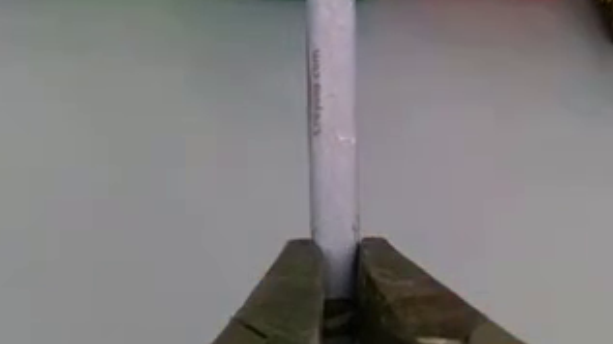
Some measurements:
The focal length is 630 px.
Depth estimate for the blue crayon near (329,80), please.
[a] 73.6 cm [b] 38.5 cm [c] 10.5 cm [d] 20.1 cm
c
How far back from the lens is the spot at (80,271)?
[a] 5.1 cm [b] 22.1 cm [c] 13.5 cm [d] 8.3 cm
b
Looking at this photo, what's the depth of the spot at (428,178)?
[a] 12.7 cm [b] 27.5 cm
b
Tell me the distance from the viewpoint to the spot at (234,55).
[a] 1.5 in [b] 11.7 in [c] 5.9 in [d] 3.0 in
b
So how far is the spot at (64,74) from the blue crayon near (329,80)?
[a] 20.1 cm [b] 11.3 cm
a
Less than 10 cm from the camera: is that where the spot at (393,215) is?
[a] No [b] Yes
a
